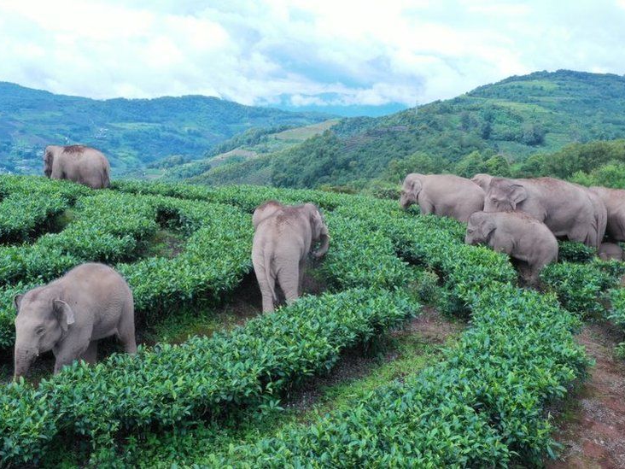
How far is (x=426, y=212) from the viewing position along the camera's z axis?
1560cm

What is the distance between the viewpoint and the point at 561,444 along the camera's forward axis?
5.97 meters

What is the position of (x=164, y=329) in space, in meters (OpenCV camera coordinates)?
(-2.47, 1.58, 8.45)

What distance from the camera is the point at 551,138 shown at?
81384 millimetres

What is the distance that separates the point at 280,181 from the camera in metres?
68.6

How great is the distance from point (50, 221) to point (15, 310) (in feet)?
24.3

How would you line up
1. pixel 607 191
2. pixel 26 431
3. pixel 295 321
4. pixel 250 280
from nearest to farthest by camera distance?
1. pixel 26 431
2. pixel 295 321
3. pixel 250 280
4. pixel 607 191

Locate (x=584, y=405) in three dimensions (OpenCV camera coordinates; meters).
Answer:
(3.52, 2.22, 7.03)

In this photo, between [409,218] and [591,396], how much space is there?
790 cm

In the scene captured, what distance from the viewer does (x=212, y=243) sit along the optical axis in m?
10.6

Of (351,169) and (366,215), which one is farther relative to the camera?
(351,169)

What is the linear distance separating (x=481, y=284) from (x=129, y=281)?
20.1ft

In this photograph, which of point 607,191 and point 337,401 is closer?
point 337,401

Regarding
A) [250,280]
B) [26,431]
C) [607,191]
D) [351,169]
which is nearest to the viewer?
[26,431]

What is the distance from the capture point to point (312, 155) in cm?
7148

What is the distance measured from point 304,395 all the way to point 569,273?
6.30m

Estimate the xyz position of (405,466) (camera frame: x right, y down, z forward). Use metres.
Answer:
(0.78, 1.98, 4.49)

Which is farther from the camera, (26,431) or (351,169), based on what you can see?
(351,169)

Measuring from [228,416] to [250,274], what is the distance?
4461 millimetres

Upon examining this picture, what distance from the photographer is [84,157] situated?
55.4 feet

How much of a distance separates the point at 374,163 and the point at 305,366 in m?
62.1

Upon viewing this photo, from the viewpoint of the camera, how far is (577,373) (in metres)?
7.06

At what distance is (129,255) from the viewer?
11.1m
